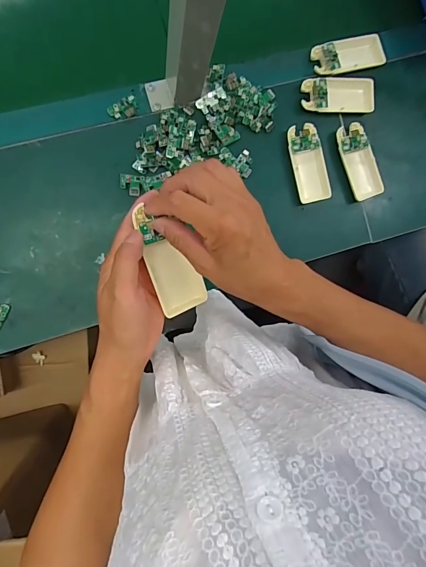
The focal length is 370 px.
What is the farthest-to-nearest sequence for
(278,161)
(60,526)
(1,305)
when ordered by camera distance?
(278,161)
(1,305)
(60,526)

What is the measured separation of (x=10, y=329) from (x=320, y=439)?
437mm

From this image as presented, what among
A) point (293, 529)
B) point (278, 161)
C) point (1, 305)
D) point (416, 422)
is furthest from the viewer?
point (278, 161)

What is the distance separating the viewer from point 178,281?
0.344m

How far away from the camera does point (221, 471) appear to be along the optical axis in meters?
0.183

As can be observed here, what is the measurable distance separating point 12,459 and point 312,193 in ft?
1.880

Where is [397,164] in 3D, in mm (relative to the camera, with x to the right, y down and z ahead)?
(276, -178, 548)

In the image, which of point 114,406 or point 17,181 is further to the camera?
point 17,181

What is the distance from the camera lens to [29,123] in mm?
490

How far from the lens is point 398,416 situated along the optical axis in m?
0.175

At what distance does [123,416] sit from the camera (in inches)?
11.84

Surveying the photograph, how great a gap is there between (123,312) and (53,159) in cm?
30.3

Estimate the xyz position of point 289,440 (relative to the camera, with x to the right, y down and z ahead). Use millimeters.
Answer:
(37, 76, 178)

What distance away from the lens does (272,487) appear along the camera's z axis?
16.4 centimetres

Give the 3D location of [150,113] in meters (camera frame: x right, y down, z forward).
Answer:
(-0.084, -0.227, 0.490)

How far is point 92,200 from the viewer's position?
1.593 feet

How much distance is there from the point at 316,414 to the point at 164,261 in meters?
0.199

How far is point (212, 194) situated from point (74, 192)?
284mm

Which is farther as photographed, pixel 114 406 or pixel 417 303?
pixel 417 303

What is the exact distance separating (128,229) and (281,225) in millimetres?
284

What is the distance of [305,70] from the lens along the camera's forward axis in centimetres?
52.9

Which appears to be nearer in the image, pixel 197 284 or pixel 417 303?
pixel 197 284

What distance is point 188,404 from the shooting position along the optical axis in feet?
0.857
